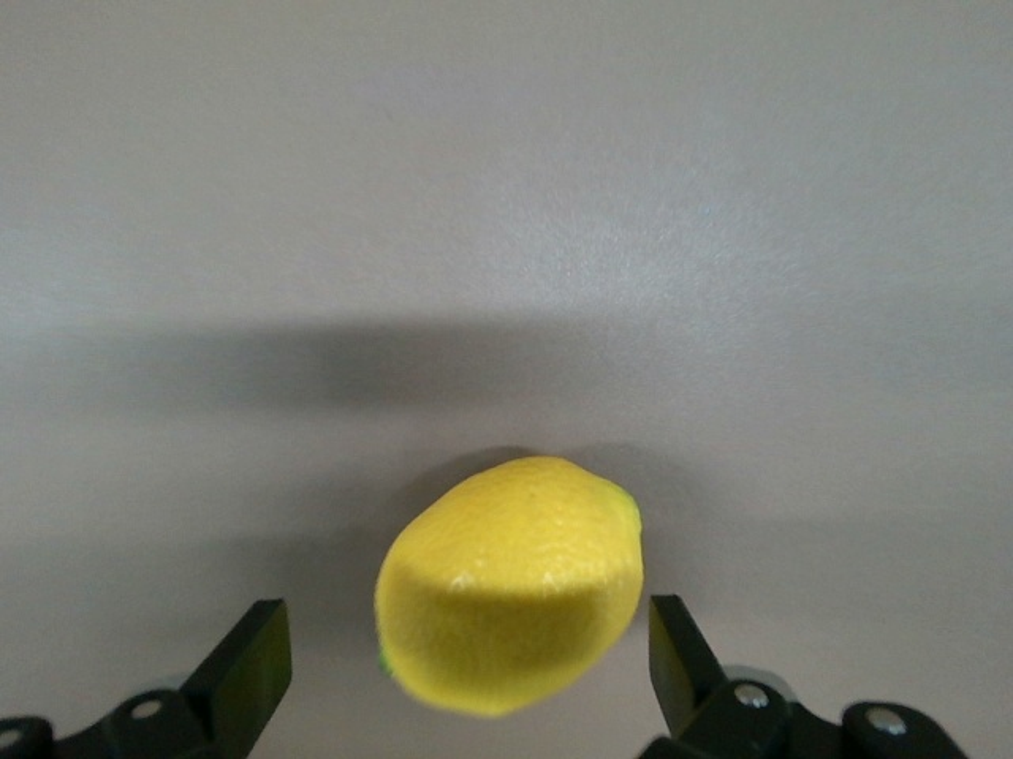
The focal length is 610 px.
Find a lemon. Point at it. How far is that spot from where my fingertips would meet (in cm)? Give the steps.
Where the fingertips would meet: at (470, 604), depth: about 16.4 cm
Lemon: at (512, 584), depth: about 13.9 cm
Forward = object depth - fingertip depth = 13.9 - 16.4 = -2.5 cm
Right of the fingertips: about 1.1 cm
Down from the fingertips: about -1.4 cm
Total distance = sqrt(forward^2 + right^2 + down^2) = sqrt((-2.5)^2 + 1.1^2 + (-1.4)^2) = 3.1 cm
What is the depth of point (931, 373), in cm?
18.5
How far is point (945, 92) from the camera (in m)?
0.180
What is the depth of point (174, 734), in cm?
9.5
